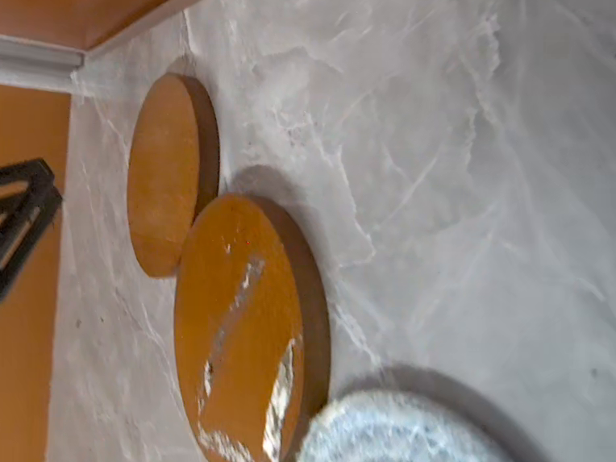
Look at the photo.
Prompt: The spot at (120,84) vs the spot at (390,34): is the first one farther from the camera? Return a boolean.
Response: True

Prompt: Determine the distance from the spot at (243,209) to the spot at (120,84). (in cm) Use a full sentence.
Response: As the crow flies, the spot at (243,209) to the spot at (120,84) is 23.6 centimetres.

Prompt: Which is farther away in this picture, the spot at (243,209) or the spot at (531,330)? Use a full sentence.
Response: Of the spot at (243,209) and the spot at (531,330), the more remote from the camera is the spot at (243,209).

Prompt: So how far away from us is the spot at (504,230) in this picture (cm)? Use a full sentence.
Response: Seen from the camera, the spot at (504,230) lies at a depth of 14.4 centimetres.

